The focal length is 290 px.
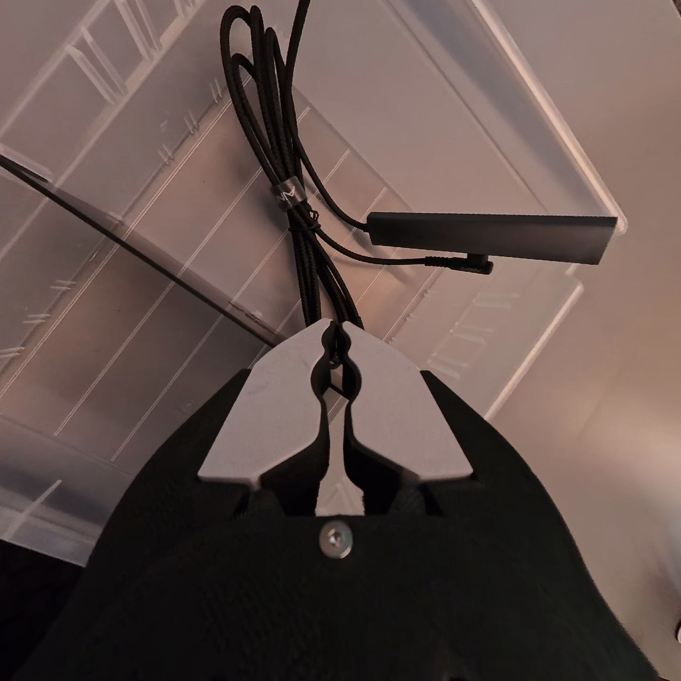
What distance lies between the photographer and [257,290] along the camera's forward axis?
19.2 centimetres

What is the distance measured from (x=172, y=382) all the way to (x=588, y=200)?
0.814 feet

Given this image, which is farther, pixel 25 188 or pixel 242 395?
pixel 25 188

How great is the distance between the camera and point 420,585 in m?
0.045

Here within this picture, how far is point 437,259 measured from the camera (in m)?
0.181

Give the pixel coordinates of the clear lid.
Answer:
(424, 110)

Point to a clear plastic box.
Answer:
(405, 92)

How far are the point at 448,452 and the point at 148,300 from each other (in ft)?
0.614

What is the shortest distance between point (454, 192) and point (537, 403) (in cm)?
20.9

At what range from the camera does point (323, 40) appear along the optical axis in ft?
0.588

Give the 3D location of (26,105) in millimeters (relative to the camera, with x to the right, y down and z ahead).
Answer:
(-102, -76, 93)

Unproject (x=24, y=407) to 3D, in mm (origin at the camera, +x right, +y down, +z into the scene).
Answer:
(-186, 40, 168)

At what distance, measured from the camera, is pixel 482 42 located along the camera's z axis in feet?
0.350

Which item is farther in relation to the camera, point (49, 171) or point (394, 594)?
point (49, 171)

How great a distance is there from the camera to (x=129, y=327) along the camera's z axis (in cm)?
17.6

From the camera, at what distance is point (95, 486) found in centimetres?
18.4

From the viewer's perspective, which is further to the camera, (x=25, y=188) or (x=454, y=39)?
(x=454, y=39)

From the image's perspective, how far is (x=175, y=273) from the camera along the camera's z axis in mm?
177

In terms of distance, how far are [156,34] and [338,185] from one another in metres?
0.109
